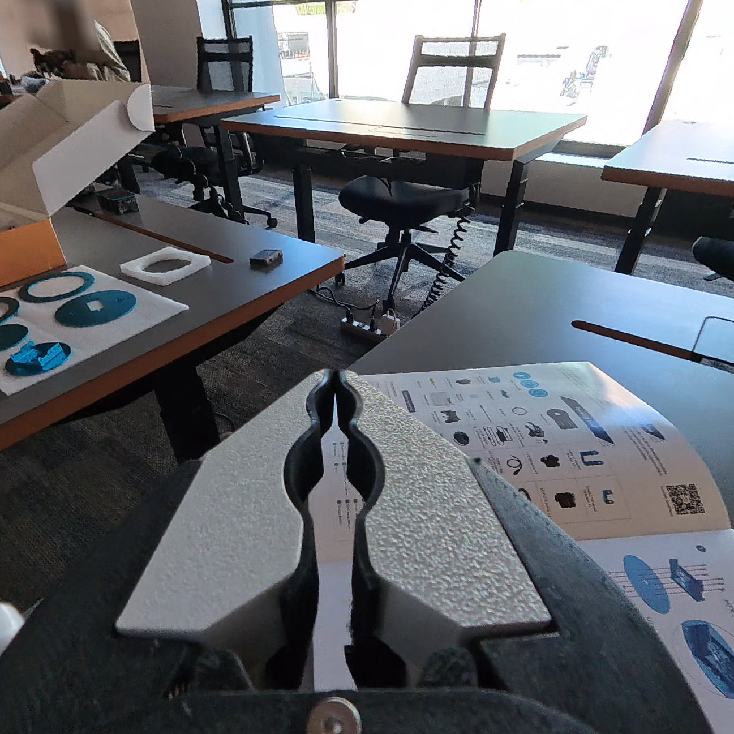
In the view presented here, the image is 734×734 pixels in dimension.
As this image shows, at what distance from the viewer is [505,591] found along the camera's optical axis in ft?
0.22

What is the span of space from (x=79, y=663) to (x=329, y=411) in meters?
0.08

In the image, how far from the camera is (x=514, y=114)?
1.87 meters

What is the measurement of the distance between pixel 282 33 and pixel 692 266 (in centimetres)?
377.9

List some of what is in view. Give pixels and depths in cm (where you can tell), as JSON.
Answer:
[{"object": "white unfolded assembly leaflet", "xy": [563, 456], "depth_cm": 34.1}, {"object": "small black block", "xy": [266, 257], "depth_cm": 86.7}, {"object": "dark desk", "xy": [680, 291], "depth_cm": 60.8}, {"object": "person", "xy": [74, 44]}, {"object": "foam ring", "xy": [164, 266]}]

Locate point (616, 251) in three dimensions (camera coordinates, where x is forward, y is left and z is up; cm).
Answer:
(279.1, -141.7, 62.9)

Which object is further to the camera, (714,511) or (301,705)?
(714,511)

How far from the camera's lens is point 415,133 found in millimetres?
1585

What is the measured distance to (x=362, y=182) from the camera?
2.19 meters

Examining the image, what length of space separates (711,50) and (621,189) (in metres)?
0.74

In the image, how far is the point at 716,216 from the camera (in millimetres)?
1150

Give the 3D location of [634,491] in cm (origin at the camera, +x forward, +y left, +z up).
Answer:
(32.2, -18.5, -9.0)

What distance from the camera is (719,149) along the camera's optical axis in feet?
4.36

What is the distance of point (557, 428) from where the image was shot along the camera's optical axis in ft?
1.21

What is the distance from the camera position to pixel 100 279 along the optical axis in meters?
0.80

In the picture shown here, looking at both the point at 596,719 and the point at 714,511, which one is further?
the point at 714,511

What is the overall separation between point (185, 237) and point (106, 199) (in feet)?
1.01
